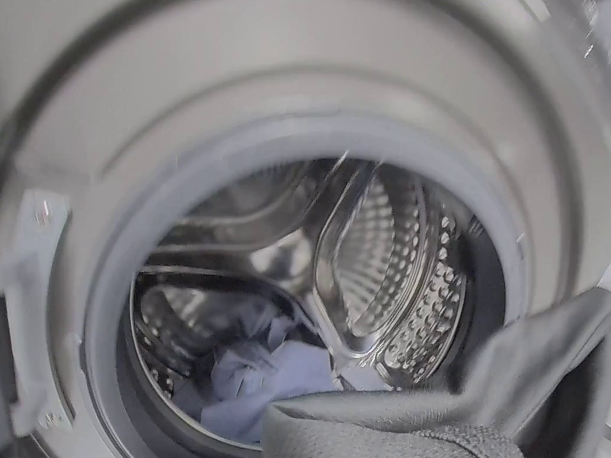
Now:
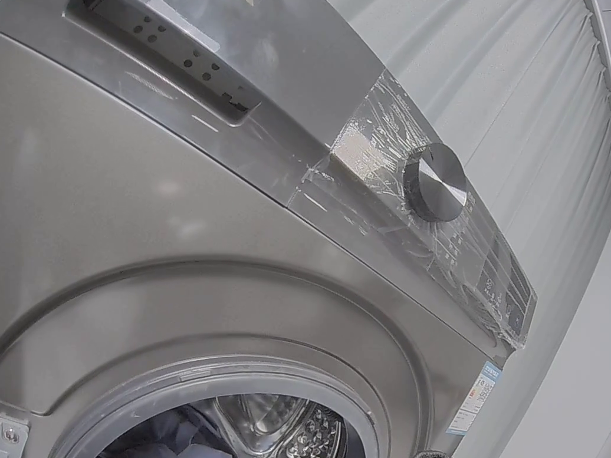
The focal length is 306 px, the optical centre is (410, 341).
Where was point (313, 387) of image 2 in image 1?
[459, 172]
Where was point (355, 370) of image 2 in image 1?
[507, 171]
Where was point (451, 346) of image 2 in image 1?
[609, 171]
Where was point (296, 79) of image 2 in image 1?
out of view
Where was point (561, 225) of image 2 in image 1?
out of view
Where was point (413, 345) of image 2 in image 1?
[573, 149]
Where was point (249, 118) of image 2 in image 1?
out of view
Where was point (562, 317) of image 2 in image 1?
out of view
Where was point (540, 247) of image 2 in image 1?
out of view
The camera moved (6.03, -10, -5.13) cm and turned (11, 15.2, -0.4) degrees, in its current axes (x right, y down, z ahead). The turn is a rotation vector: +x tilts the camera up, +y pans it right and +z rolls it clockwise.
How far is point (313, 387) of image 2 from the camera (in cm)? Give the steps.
In image 1: (459, 172)
Lens distortion: too large to triangulate
Depth ≈ 22.7 cm
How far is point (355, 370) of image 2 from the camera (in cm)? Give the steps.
In image 1: (507, 171)
Lens distortion: too large to triangulate
Depth ≈ 26.2 cm
